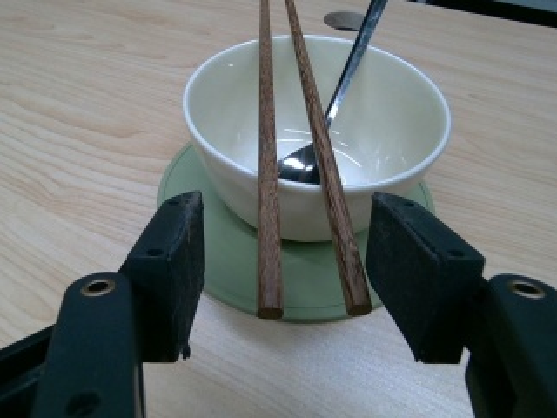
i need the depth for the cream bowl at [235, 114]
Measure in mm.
216 millimetres

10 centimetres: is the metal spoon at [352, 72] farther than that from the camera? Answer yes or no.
Yes

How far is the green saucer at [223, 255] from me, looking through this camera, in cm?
19.4 centimetres

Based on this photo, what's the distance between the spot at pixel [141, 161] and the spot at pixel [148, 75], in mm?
108 millimetres

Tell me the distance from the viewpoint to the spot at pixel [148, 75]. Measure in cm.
31.1 centimetres

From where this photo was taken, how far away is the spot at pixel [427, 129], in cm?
18.2 centimetres

